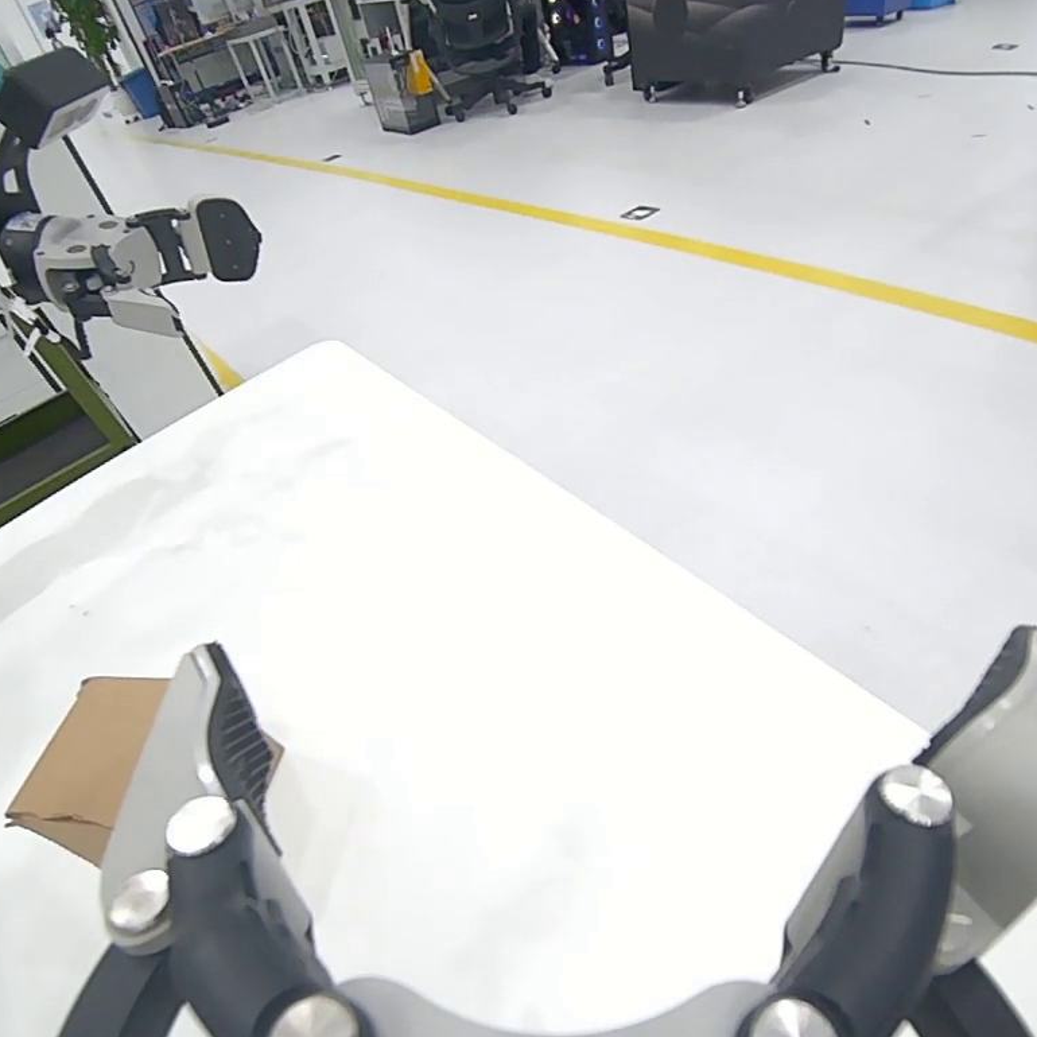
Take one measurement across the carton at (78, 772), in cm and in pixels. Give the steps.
True span ≈ 8.6 cm
Edges: (52, 840), (116, 676)
Span in the image = √((116 - 52)² + (840 - 676)²) = 176 px
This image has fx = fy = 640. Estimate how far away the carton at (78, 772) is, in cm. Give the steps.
Depth = focal length · true span / span in the image = 640 · 8.6 / 176 = 31.3 cm
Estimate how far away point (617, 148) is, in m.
2.39
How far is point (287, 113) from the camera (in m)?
2.87
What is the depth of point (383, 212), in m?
2.17
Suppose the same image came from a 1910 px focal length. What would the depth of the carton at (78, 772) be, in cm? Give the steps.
Depth = focal length · true span / span in the image = 1910 · 8.6 / 176 = 93.3 cm
